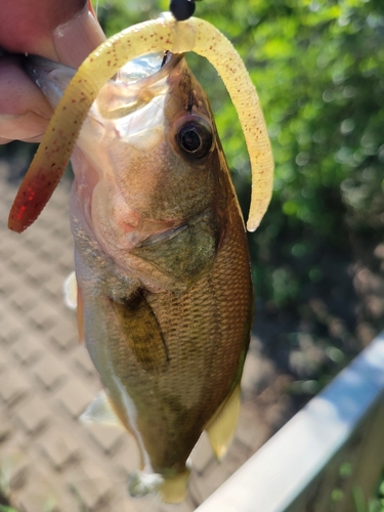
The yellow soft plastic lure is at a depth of 6.1 inches.
